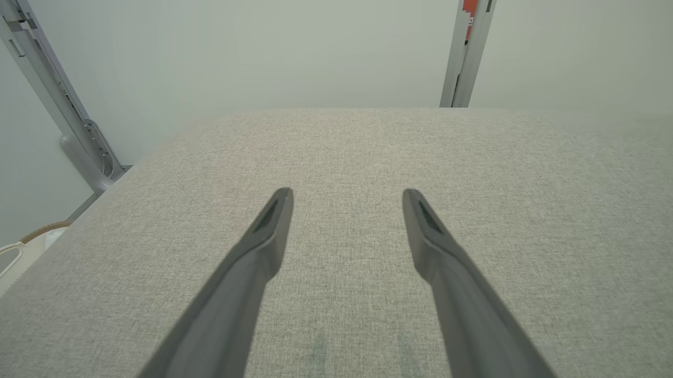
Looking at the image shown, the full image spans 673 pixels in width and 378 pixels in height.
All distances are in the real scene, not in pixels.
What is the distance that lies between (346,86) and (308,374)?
63.5cm

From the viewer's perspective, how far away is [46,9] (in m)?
0.57

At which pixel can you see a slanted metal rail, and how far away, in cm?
[55, 96], 65.4 cm

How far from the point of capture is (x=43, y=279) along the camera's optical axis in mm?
209

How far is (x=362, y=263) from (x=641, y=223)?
0.23 meters

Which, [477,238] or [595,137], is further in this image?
[595,137]

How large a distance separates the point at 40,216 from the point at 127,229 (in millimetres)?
625

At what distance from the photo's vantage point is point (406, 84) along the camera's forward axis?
0.66 meters

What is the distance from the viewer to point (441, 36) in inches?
23.26

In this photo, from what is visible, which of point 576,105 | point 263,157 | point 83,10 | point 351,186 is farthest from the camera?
point 576,105

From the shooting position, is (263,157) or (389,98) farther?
(389,98)

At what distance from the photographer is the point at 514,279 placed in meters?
0.18

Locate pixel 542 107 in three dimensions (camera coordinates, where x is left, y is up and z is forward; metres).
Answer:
(-0.537, 0.213, 0.680)

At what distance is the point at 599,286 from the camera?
0.17 m

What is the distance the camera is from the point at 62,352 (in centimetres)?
16.2

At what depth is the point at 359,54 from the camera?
623 millimetres

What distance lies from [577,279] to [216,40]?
0.74 m

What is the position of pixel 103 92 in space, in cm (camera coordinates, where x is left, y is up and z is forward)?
(62.0, 25.6, 70.1)
